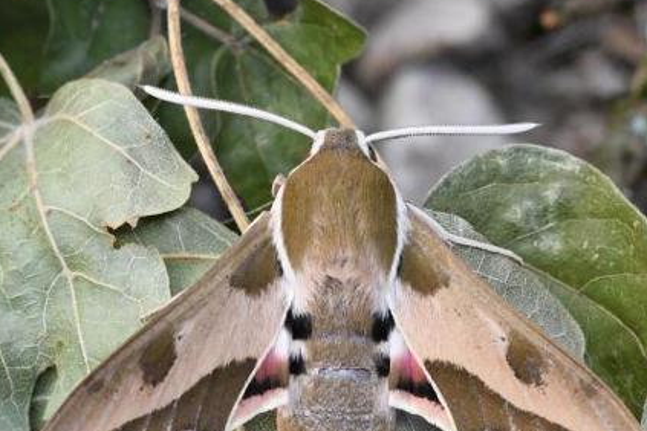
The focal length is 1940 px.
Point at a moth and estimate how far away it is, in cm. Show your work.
Pixel: (340, 367)
Opposite edges: (92, 372), (615, 395)
Apparent size = √((615 - 92)² + (395 - 372)²) = 524 px
Real size ≈ 4.6 cm
Distance from the camera = focal length · real size / apparent size = 1940 · 4.6 / 524 = 17.0 cm
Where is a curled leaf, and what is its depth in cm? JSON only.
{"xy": [25, 278], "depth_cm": 18.1}
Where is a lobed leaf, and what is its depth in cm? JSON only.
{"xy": [612, 344], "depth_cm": 18.1}
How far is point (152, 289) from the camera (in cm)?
17.8
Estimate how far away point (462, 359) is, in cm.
17.3
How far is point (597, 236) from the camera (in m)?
0.182
